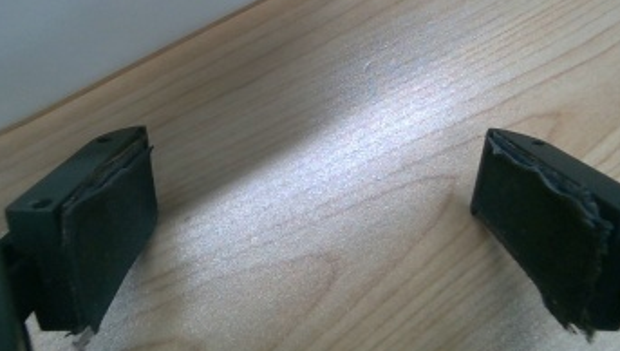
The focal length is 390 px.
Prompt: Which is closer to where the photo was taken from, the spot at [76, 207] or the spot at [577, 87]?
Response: The spot at [76, 207] is in front.

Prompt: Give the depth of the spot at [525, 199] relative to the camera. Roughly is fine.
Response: The camera is 0.08 m from the spot at [525, 199].

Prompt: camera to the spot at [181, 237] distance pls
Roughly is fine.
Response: 0.10 m.

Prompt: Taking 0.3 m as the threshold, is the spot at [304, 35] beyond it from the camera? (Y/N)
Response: N

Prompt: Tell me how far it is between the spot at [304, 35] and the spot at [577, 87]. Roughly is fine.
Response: The distance is about 0.09 m.

